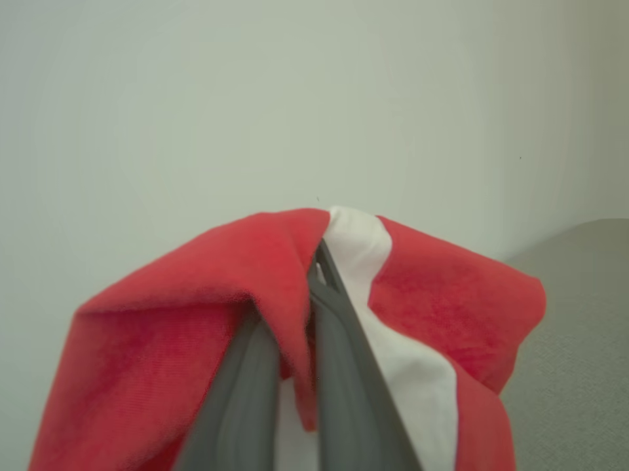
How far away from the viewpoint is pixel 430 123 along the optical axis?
1.932 ft

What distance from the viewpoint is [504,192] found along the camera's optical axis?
70.6cm

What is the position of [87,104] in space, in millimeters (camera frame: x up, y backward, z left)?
(168, -381, 290)

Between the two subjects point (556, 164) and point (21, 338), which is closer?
point (21, 338)

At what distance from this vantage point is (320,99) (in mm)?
500

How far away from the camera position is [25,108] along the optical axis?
1.164 feet

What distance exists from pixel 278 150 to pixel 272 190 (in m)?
0.063

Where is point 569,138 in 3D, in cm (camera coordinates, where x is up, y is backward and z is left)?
(21.3, -73.7, -55.8)

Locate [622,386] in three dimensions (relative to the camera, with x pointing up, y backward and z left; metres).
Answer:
(-0.168, -0.371, -0.342)

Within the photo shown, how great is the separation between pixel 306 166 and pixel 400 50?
24.0cm

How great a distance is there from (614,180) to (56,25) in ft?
3.849

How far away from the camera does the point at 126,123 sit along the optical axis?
1.328 ft

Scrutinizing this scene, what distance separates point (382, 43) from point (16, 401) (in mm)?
802

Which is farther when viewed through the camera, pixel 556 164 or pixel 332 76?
pixel 556 164

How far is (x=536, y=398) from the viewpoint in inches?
14.81

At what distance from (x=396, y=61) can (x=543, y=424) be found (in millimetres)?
525

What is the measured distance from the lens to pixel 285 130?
492 millimetres

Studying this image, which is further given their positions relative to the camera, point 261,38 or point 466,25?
point 466,25

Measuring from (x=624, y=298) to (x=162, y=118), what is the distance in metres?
0.722

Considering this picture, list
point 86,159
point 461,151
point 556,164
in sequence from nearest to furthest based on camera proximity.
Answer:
1. point 86,159
2. point 461,151
3. point 556,164

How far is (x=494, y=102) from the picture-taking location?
2.069 ft

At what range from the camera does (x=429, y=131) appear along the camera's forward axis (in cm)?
59.2

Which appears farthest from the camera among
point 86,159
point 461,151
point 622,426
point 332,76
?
point 461,151
